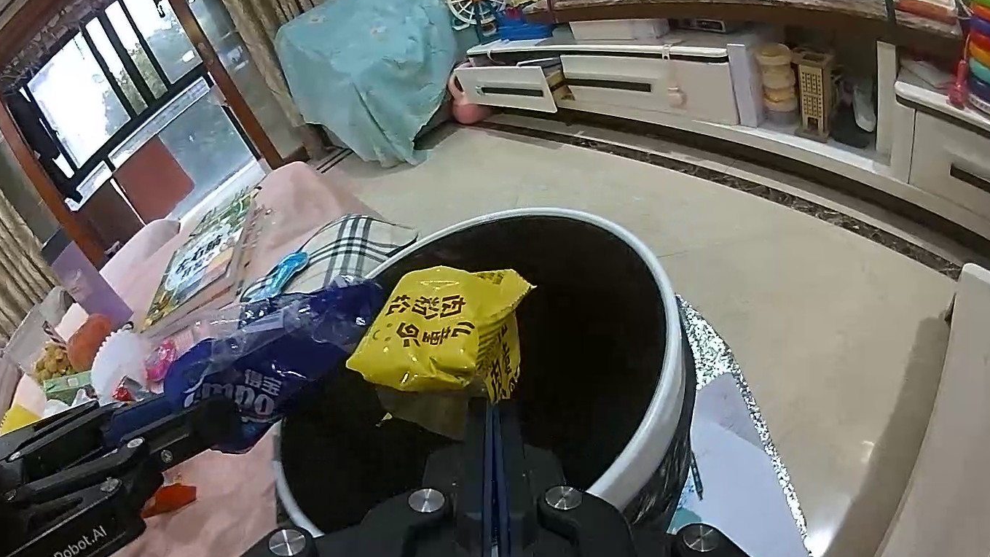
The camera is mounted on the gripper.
- Drag the blue wrapper horizontally toward the nearest side edge of the frame. Which of its sides is at the front, right or left?
= left
- If you swept your gaze across the photo from one side edge to the other, which edge, right or left, should you start from to reach the blue wrapper as late as possible?
= right
